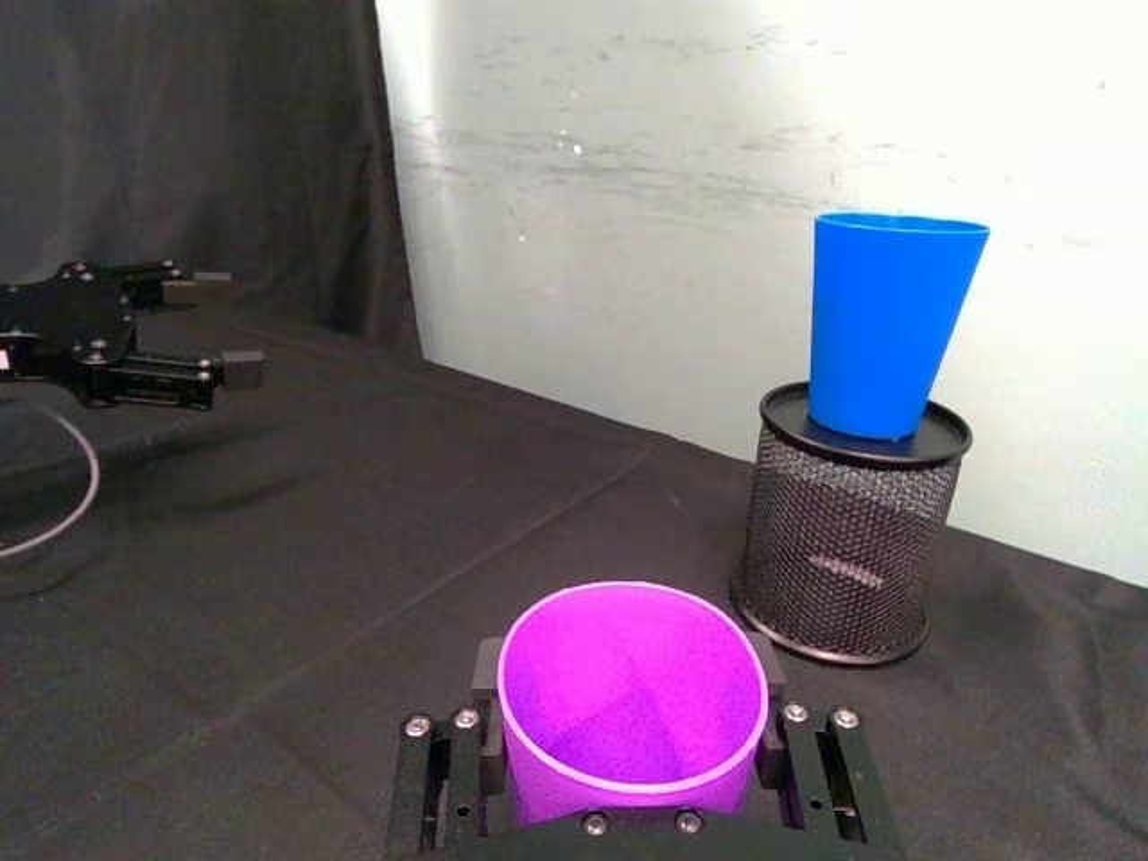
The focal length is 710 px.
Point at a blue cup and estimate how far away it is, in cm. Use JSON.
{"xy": [890, 273], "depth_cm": 25.0}
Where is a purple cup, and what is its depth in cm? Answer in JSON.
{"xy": [632, 686], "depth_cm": 16.6}
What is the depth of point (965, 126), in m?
0.593
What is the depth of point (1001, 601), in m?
0.340
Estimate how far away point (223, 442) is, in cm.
48.0
